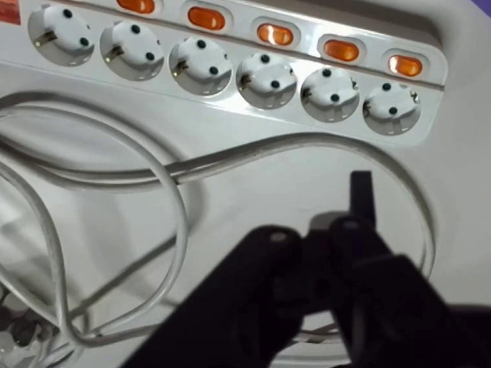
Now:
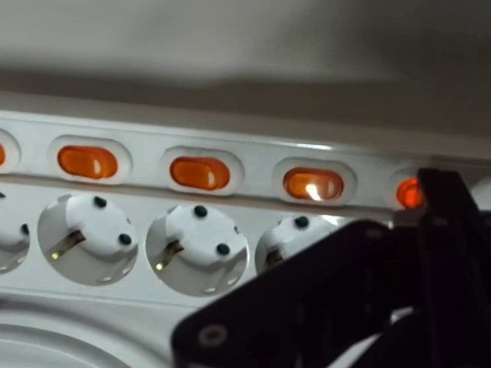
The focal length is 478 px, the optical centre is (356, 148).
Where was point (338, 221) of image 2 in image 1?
[288, 60]
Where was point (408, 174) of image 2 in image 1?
[332, 36]
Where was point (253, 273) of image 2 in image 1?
[234, 87]
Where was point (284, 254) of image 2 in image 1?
[253, 79]
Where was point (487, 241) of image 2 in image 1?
on the gripper
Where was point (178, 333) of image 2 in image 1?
on the gripper
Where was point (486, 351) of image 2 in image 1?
on the gripper
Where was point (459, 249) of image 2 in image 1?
on the gripper
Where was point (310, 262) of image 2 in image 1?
on the gripper
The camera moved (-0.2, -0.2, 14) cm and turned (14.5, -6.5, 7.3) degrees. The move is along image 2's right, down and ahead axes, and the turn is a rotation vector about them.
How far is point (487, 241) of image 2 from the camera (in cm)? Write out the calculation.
Match in image 1: it moves with the camera, so can't triangulate
Depth ≈ 12.0 cm
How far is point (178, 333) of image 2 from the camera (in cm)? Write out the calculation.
Match in image 1: it moves with the camera, so can't triangulate
Depth ≈ 8.6 cm
